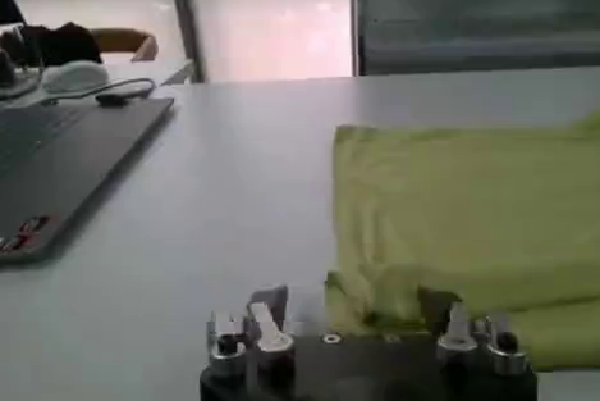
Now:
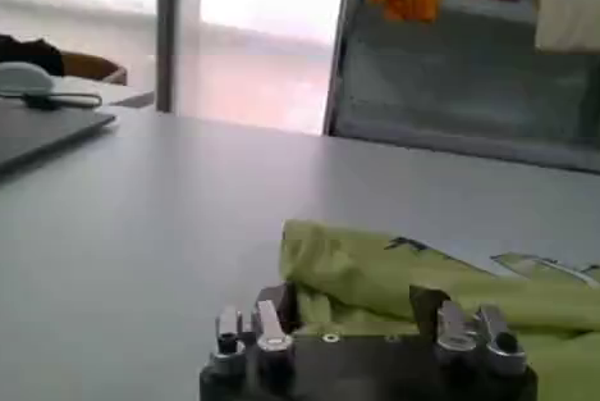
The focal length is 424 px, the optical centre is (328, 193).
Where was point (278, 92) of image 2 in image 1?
[301, 28]
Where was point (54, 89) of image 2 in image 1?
[110, 79]
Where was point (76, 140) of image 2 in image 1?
[151, 130]
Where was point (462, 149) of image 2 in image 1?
[496, 54]
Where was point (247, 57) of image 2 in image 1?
out of view
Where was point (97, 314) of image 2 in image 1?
[229, 271]
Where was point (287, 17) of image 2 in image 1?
out of view
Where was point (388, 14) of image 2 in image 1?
out of view
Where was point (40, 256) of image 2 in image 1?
[172, 236]
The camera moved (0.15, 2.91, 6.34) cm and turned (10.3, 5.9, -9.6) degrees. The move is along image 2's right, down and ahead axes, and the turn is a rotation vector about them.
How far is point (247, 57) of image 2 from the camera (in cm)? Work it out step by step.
Match in image 1: out of view, so can't triangulate
Depth by eye ≈ 169.6 cm
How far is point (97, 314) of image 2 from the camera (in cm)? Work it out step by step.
Match in image 1: (229, 271)
Lens distortion: small
Without the rotation = (229, 271) rotated by (-10.3, -5.9, 9.6) degrees = (156, 334)
Shift in x = 156 - 97 = 59 px
Pixels from centre = 156 - 328 = -172 px
Depth = (focal length * move right - pixels from centre * move ahead) / shift = (424 * 0.15 - (-172) * 6.34) / 59 = (63.6 - (-1090.48)) / 59 = 1154.08 / 59 = 19.6 cm
